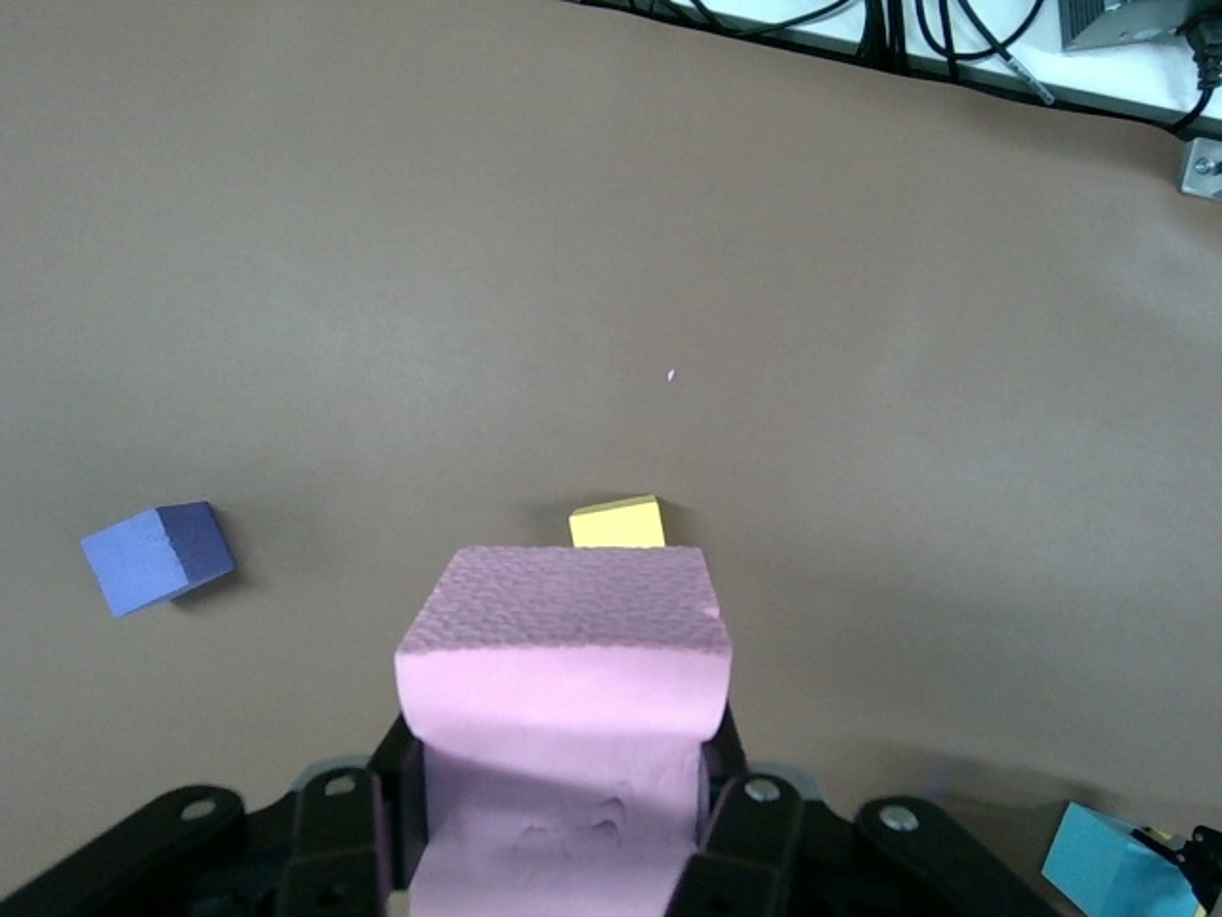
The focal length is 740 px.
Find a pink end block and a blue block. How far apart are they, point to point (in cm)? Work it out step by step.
Pink end block: pixel (562, 673), depth ≈ 12.9 cm
Blue block: pixel (163, 553), depth ≈ 50.8 cm
Gap across the image ≈ 30.5 cm
Depth gap = 50.8 - 12.9 = 37.9 cm
Straight-line distance = √(gap across the image² + depth gap²) = √(30.5² + 37.9²) = 48.6 cm
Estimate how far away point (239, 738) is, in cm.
57.0
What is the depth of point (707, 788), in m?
0.12
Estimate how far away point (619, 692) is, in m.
0.13
